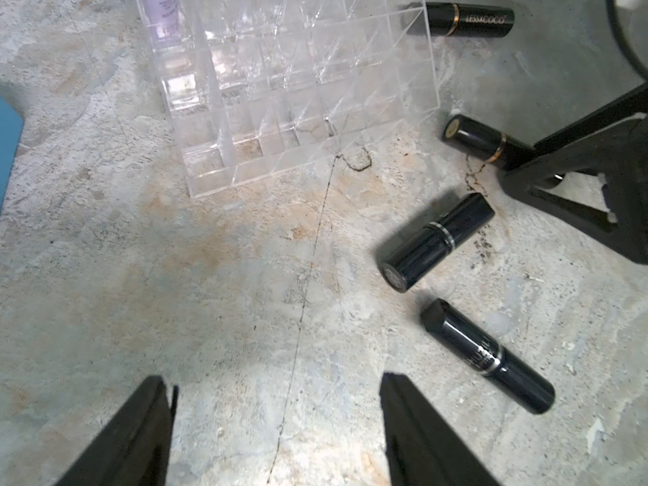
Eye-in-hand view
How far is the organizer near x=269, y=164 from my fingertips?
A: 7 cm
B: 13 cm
B: 13 cm

